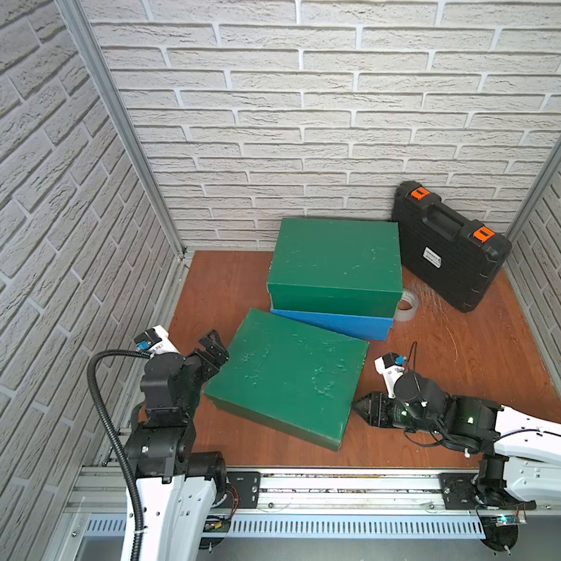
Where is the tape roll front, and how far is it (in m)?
(406, 314), 1.047 m
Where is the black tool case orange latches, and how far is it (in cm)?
(441, 247), 99.2 cm
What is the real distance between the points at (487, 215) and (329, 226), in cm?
58.4
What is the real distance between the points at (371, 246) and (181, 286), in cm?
66.4
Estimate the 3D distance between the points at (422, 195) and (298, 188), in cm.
38.3
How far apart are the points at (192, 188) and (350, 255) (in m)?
0.576
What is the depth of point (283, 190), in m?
1.087
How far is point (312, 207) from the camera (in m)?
1.136
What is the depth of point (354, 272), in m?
0.857
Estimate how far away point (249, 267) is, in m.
1.176
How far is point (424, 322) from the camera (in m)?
1.052
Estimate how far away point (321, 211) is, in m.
1.145
